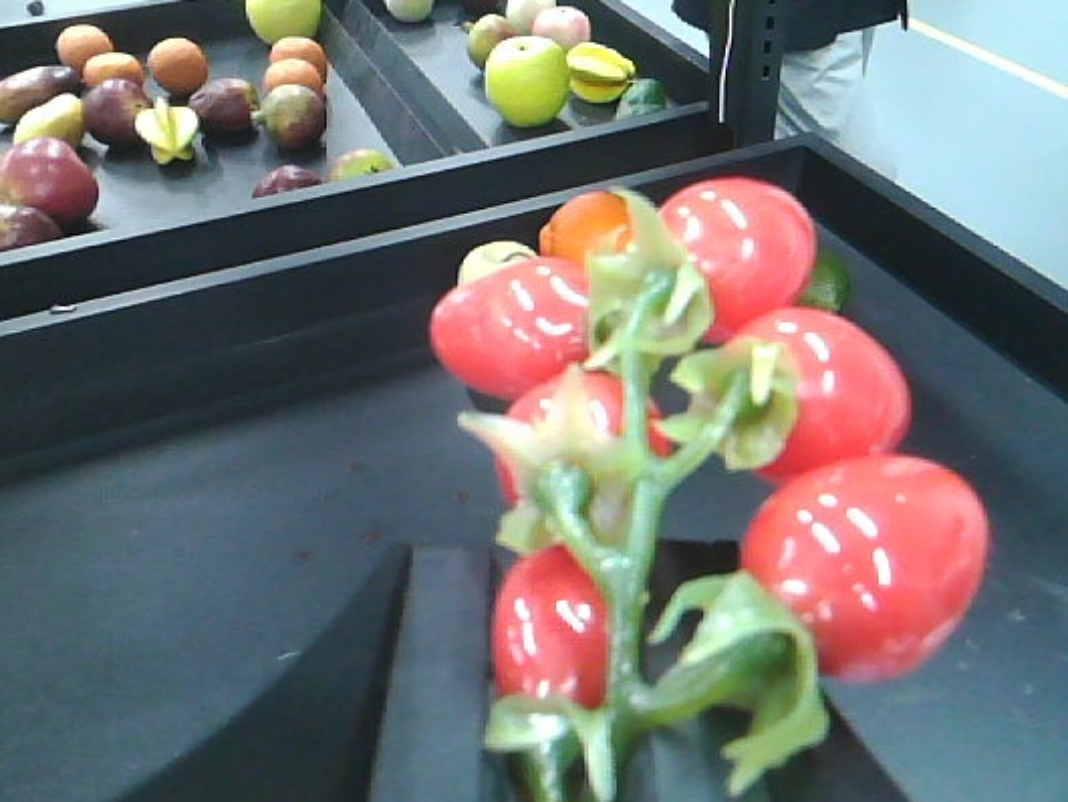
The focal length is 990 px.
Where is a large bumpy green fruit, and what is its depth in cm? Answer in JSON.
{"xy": [528, 77], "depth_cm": 121.0}
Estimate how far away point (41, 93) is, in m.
1.310
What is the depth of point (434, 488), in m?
0.758
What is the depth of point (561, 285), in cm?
13.4
